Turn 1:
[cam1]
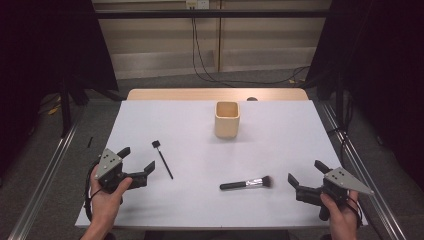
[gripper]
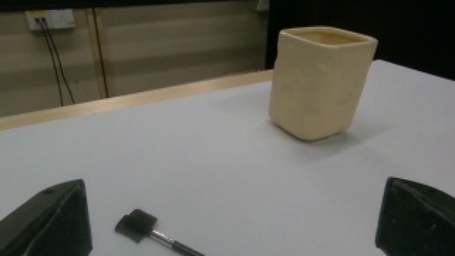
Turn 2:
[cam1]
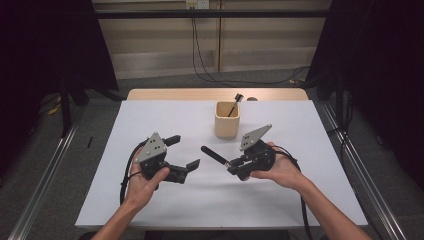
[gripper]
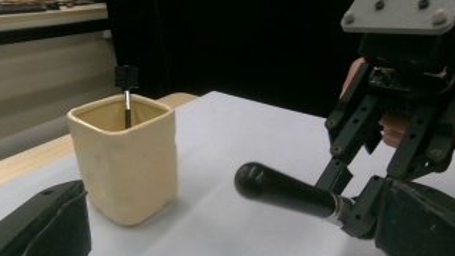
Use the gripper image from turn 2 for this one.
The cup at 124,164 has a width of 9.8 cm.
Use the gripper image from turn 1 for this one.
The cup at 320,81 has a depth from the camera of 31.0 cm.
